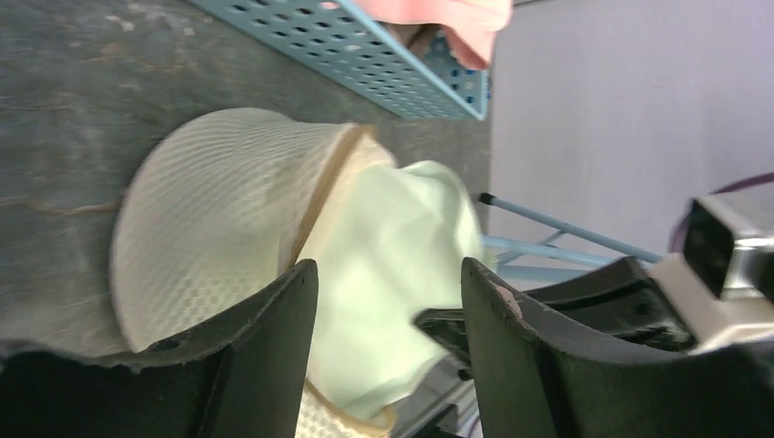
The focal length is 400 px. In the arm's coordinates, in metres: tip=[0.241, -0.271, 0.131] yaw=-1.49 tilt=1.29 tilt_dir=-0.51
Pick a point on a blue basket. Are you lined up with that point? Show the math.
Blue basket: at (323, 32)
Going straight down, the gripper lands at: (184, 262)
Offset right in the picture ~ 0.040 m
Offset up in the picture ~ 0.127 m
Picture right, in the arm's axes = (cos(yaw), sin(yaw)) = (cos(-1.49), sin(-1.49)) = (0.081, -0.997)
Picture up, in the arm's axes = (-sin(yaw), cos(yaw)) = (0.997, 0.081)
Move = offset right * picture right + offset up * picture up = 0.040 * (0.081, -0.997) + 0.127 * (0.997, 0.081) = (0.130, -0.030) m
Goal = tip + move = (0.241, -0.271) + (0.130, -0.030) = (0.371, -0.301) m
Length of the move = sqrt(0.130**2 + (-0.030)**2) = 0.133 m
Lined up (within 0.02 m)? 0.133 >= 0.02, so no
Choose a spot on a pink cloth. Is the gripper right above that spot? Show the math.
Pink cloth: at (471, 20)
Going straight down, the gripper lands at: (184, 262)
Offset right in the picture ~ 0.175 m
Offset up in the picture ~ 0.190 m
Picture right, in the arm's axes = (cos(yaw), sin(yaw)) = (cos(-1.49), sin(-1.49)) = (0.081, -0.997)
Picture up, in the arm's axes = (-sin(yaw), cos(yaw)) = (0.997, 0.081)
Move = offset right * picture right + offset up * picture up = 0.175 * (0.081, -0.997) + 0.190 * (0.997, 0.081) = (0.204, -0.159) m
Goal = tip + move = (0.241, -0.271) + (0.204, -0.159) = (0.445, -0.430) m
Length of the move = sqrt(0.204**2 + (-0.159)**2) = 0.259 m
Lined up (within 0.02 m)? 0.259 >= 0.02, so no
